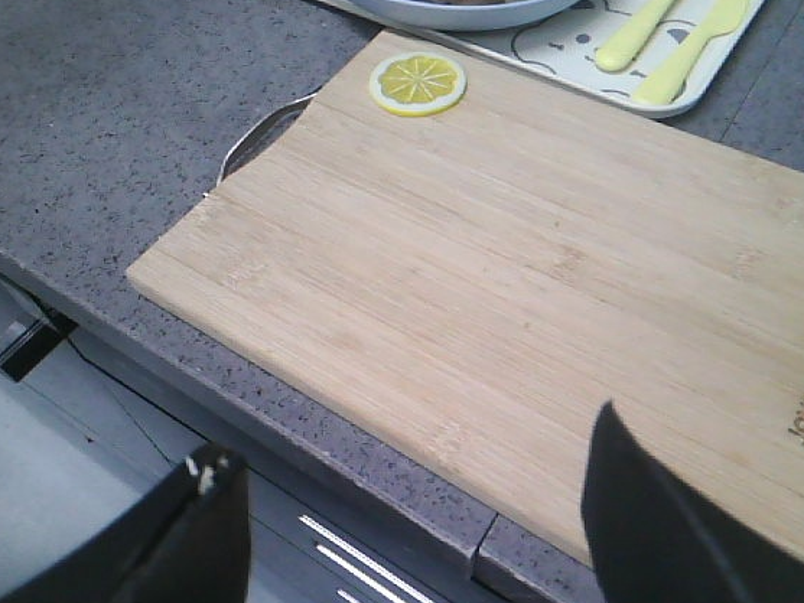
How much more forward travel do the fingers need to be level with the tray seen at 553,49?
39.7 centimeters

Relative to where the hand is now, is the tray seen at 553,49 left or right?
right

